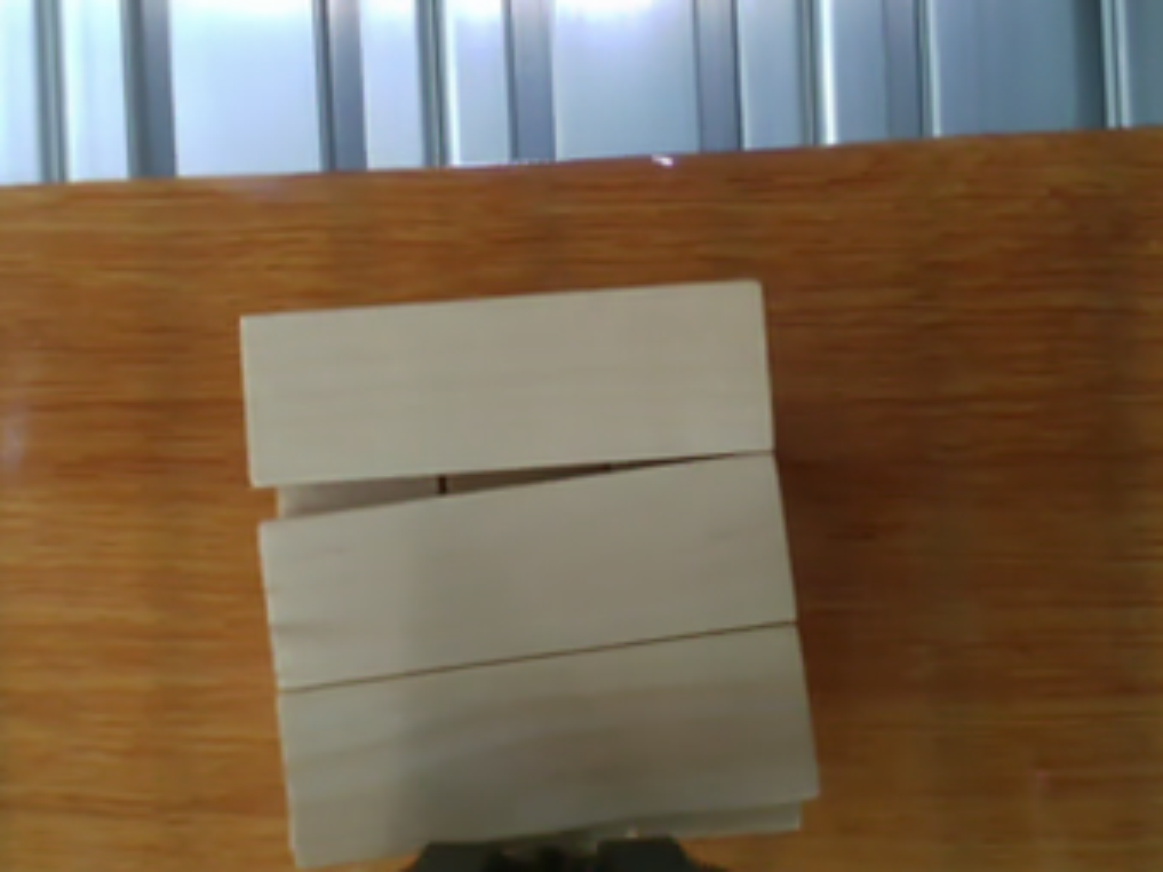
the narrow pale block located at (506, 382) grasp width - 2.4 cm
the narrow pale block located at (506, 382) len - 7.4 cm
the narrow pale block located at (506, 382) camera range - 22.1 cm
